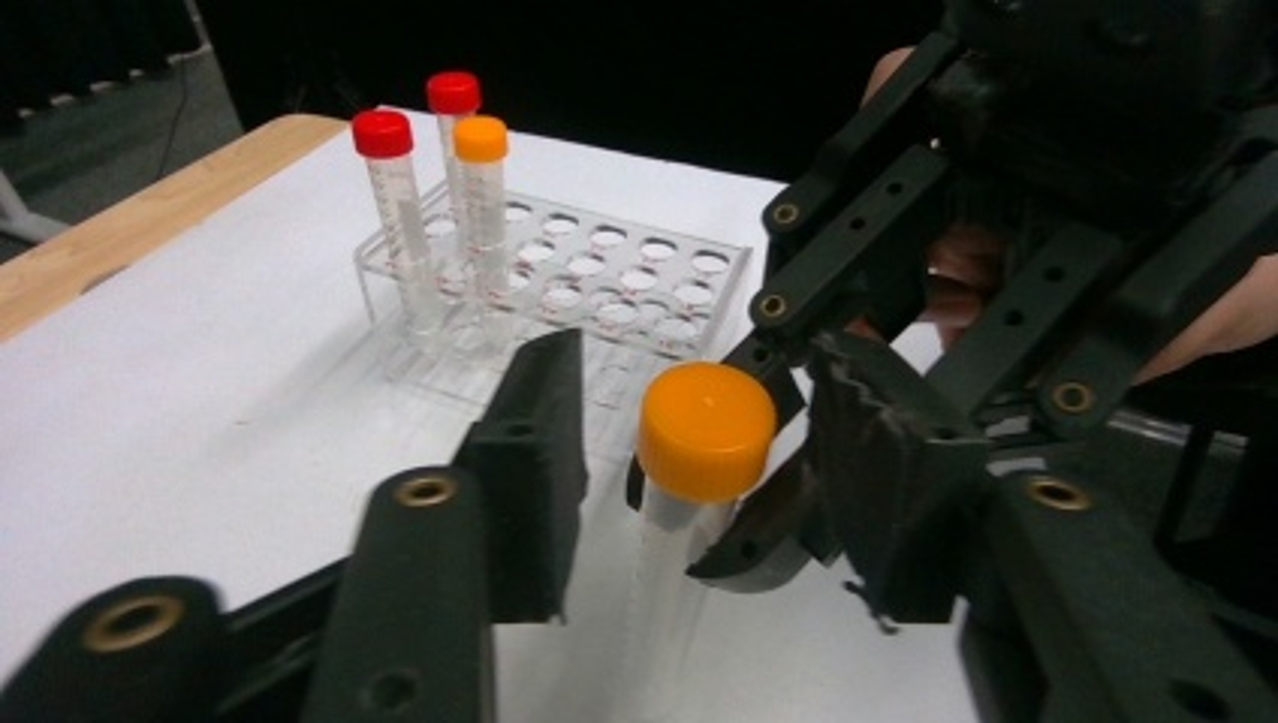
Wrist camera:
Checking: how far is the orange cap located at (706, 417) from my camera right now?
Approximately 9.7 cm.
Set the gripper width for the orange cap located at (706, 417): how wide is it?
Approximately 1.9 cm.
